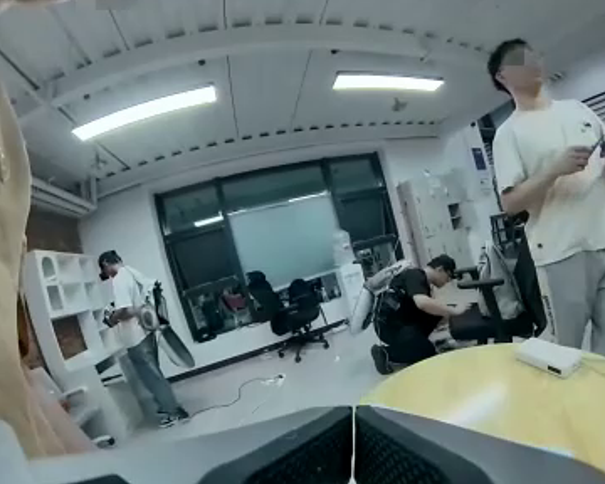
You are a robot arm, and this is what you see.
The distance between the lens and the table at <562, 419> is 0.21m.
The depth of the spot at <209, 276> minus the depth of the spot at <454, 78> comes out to 1.12m.
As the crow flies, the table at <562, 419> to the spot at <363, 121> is 4.26m.
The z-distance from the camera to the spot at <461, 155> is 4.34m.
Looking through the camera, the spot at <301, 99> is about 3.02m away.
